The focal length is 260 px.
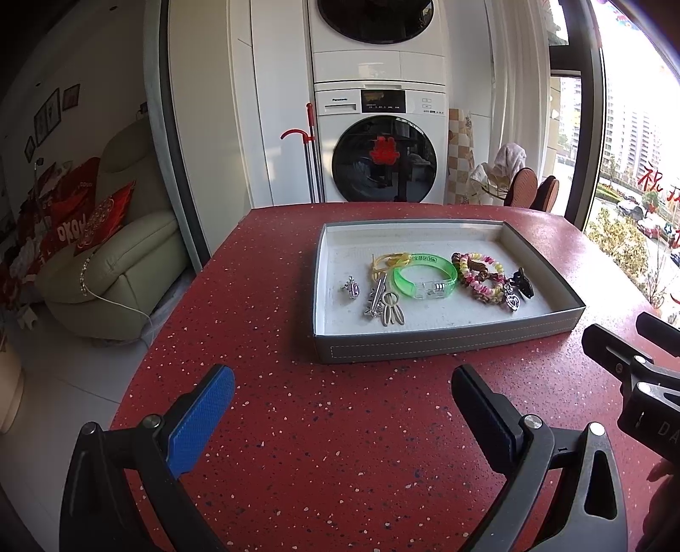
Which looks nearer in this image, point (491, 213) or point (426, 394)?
point (426, 394)

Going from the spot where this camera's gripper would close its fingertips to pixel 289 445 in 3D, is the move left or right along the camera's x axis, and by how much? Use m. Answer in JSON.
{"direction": "left", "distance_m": 0.038}

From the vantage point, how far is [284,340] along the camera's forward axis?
0.245 m

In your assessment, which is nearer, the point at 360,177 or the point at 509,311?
the point at 509,311

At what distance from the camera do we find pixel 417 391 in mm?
192

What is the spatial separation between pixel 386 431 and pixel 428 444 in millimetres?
32

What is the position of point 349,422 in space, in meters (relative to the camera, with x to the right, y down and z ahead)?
(0.005, 0.097, 0.176)

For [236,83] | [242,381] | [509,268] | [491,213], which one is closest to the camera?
[242,381]

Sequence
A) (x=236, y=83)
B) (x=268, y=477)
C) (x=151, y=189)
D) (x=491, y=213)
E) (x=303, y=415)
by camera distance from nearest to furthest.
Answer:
(x=268, y=477) → (x=303, y=415) → (x=491, y=213) → (x=236, y=83) → (x=151, y=189)

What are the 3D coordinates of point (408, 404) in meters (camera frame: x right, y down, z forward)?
(0.051, 0.088, 0.183)

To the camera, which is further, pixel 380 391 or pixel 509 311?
pixel 509 311

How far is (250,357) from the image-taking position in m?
0.230

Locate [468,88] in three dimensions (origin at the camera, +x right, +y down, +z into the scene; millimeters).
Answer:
(646, -1038, 936)

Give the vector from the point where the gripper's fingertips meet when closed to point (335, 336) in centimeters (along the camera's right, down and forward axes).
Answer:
(-0.5, 0.0, 6.5)

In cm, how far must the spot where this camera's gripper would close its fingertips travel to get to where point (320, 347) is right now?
7.6

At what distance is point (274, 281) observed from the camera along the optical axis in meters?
0.323

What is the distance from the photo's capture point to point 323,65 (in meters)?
0.802

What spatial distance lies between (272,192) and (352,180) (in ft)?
1.307

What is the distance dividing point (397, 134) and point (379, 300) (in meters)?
1.037

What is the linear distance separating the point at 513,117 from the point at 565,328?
1.122m

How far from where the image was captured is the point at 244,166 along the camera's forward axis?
33.06 inches

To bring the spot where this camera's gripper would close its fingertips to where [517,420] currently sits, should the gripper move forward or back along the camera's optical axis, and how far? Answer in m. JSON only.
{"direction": "back", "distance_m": 0.066}

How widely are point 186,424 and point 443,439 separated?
16.6 cm

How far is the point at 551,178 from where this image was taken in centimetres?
67.9

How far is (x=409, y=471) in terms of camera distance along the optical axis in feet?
0.465

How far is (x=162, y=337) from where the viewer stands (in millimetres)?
253

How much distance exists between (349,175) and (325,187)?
130 mm
